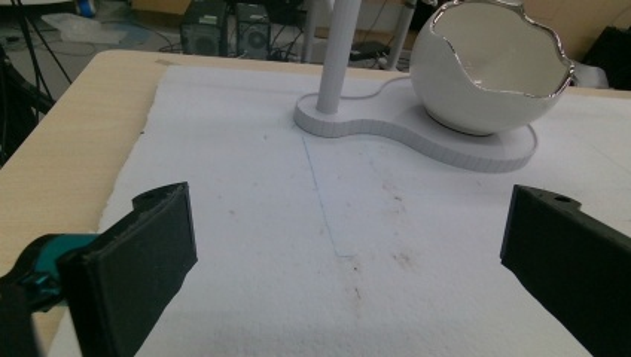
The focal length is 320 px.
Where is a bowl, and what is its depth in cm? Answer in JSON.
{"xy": [491, 67], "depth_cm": 34.2}
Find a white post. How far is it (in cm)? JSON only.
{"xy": [334, 88], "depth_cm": 28.8}
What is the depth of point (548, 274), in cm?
8.1
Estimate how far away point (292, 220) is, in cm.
21.5
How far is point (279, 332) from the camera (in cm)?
15.9
